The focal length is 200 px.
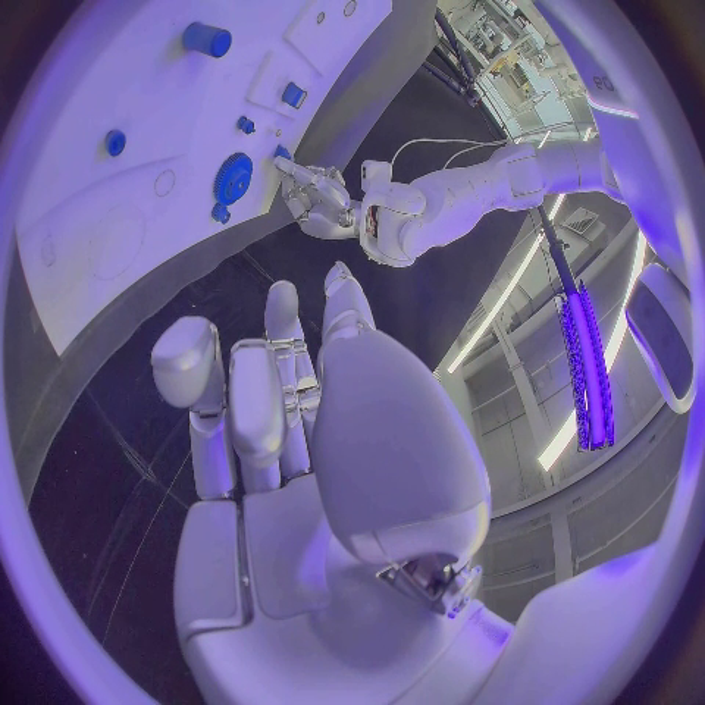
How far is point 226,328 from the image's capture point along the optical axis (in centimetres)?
67.5

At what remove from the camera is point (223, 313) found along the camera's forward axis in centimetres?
66.9

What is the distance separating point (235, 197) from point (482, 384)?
3.20m

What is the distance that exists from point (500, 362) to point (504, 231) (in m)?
1.89

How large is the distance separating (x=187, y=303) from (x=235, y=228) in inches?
17.39

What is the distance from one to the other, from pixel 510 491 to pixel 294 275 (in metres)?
2.79

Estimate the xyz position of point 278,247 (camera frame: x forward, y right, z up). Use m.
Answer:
(0.838, -0.312, 0.389)

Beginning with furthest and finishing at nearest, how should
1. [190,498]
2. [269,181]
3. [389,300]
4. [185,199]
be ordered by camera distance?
1. [389,300]
2. [190,498]
3. [269,181]
4. [185,199]

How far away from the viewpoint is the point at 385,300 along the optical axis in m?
1.16

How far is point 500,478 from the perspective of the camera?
1.82 meters

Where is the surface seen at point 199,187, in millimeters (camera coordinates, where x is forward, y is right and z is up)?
(157, -166, 150)

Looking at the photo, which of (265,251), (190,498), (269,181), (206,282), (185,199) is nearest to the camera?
(185,199)

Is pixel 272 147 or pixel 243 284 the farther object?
pixel 243 284

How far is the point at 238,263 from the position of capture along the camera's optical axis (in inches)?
28.05

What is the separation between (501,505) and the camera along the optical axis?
62.57 inches

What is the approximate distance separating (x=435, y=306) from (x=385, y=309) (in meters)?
0.34

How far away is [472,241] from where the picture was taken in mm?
1052

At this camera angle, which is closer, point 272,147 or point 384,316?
point 272,147

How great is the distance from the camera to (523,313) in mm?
2337

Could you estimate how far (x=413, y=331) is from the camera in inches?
49.24

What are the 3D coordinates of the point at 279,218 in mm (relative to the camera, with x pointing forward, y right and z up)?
(443, -168, 274)

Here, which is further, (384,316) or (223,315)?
(384,316)

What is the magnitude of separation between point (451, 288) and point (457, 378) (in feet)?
5.49
